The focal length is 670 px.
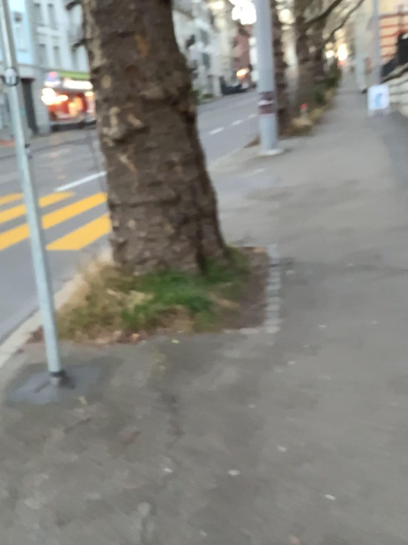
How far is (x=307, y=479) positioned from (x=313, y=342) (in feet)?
4.71

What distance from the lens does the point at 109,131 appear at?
4863mm

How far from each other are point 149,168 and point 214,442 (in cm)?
249

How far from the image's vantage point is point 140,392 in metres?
3.62

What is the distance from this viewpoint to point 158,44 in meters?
4.79

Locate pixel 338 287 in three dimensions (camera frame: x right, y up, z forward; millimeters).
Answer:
(979, -103, 4870)

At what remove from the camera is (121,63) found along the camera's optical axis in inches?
186

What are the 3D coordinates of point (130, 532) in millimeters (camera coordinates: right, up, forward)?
(-268, -946, 2473)

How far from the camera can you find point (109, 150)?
4907 millimetres

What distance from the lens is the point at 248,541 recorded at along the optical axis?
7.67 ft

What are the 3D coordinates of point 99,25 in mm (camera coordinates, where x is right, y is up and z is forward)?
(-737, 1740, 4664)

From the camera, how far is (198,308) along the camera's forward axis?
4.60 m

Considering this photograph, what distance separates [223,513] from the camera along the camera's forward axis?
2507 mm

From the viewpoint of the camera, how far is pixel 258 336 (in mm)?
4233

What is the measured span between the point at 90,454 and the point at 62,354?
130 centimetres

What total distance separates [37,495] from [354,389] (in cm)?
157
